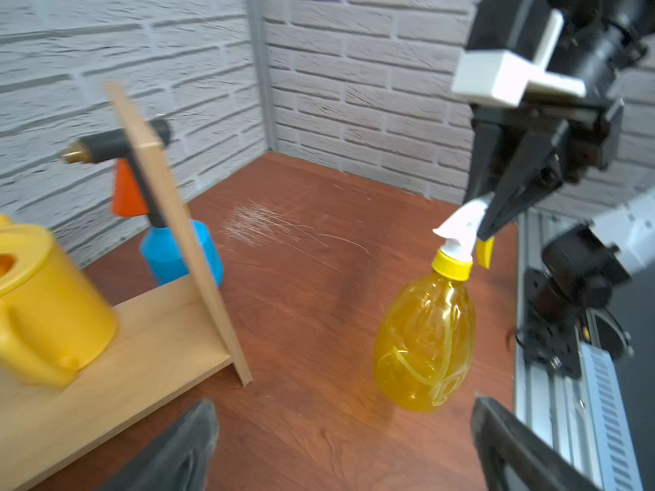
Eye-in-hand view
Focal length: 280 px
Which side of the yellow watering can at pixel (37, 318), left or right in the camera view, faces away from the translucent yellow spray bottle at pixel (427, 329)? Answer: Left.
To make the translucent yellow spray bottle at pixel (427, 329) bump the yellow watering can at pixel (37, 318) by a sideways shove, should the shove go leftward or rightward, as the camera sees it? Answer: Leftward.
